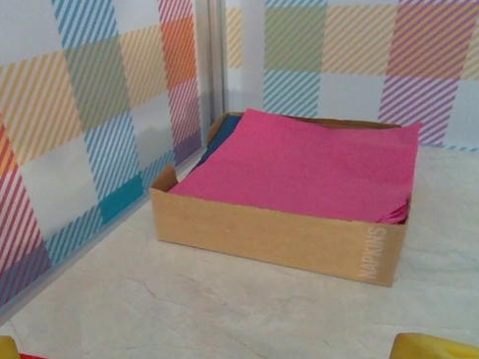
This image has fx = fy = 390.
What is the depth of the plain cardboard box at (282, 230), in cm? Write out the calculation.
Real size ≈ 20.2 cm
Edges: (151, 199), (398, 258)
Apparent size = sqrt((398 - 151)^2 + (258 - 199)^2) = 254 px
Distance from the camera = focal length * real size / apparent size = 390 * 20.2 / 254 = 31.0 cm
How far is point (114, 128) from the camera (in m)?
0.464
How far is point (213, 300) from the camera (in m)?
0.298
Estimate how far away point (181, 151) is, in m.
0.618
